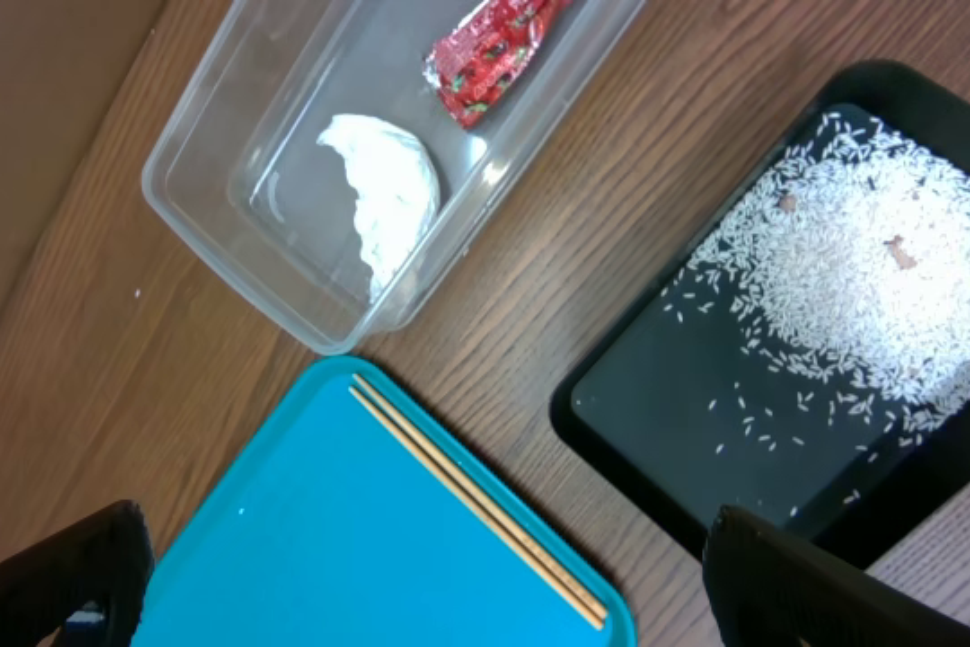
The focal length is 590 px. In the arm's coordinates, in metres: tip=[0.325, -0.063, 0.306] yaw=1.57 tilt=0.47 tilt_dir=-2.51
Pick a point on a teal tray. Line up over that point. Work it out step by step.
Teal tray: at (331, 554)
Where the gripper would land: (561, 348)
Error right in the picture ~ -0.173 m
Error up in the picture ~ -0.169 m
Picture right, in the arm's axes = (cos(yaw), sin(yaw)) = (cos(1.57), sin(1.57)) = (0.001, 1.000)
Picture up, in the arm's axes = (-sin(yaw), cos(yaw)) = (-1.000, 0.001)
Move = error right * picture right + error up * picture up = -0.173 * (0.001, 1.000) + (-0.169) * (-1.000, 0.001) = (0.169, -0.173) m
Target = tip + move = (0.325, -0.063) + (0.169, -0.173) = (0.494, -0.236) m
Distance to move = sqrt(0.169**2 + (-0.173)**2) = 0.242 m
Lined up already (within 0.02 m)? 0.242 >= 0.02, so no
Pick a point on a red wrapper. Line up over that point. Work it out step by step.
Red wrapper: at (478, 60)
Where the gripper would land: (561, 348)
Error right in the picture ~ -0.054 m
Error up in the picture ~ 0.189 m
Picture right, in the arm's axes = (cos(yaw), sin(yaw)) = (cos(1.57), sin(1.57)) = (0.001, 1.000)
Picture up, in the arm's axes = (-sin(yaw), cos(yaw)) = (-1.000, 0.001)
Move = error right * picture right + error up * picture up = -0.054 * (0.001, 1.000) + 0.189 * (-1.000, 0.001) = (-0.189, -0.054) m
Target = tip + move = (0.325, -0.063) + (-0.189, -0.054) = (0.136, -0.117) m
Distance to move = sqrt((-0.189)**2 + (-0.054)**2) = 0.197 m
Lined up already (within 0.02 m)? 0.197 >= 0.02, so no
